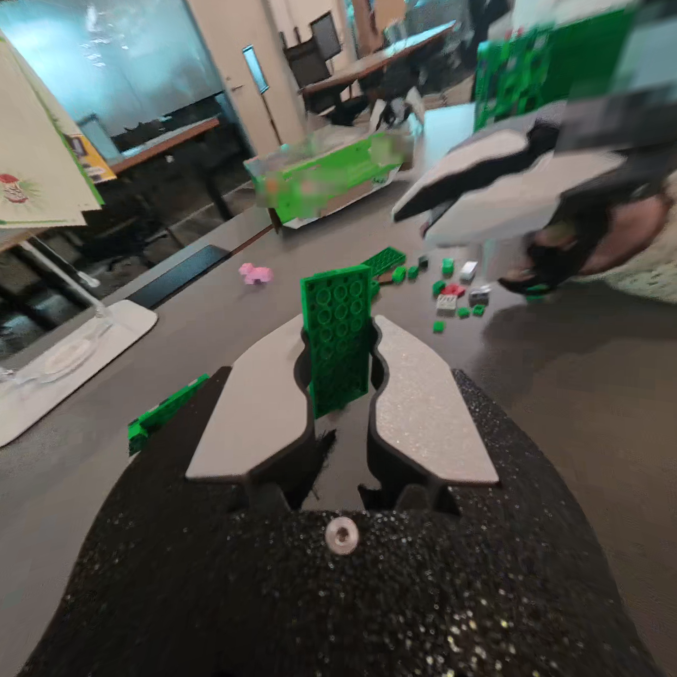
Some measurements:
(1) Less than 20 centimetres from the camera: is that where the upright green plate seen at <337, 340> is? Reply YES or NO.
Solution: YES
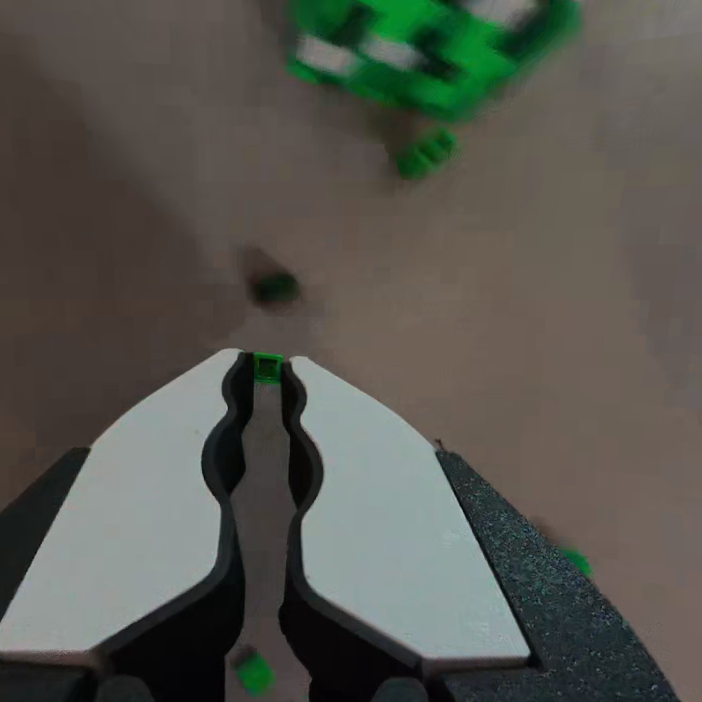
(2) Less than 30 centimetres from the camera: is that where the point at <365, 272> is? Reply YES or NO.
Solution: YES
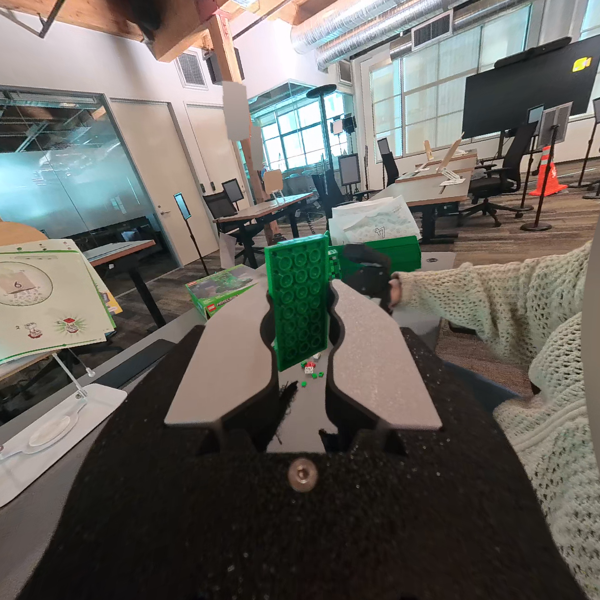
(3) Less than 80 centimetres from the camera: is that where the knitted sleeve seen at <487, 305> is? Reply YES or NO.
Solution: YES
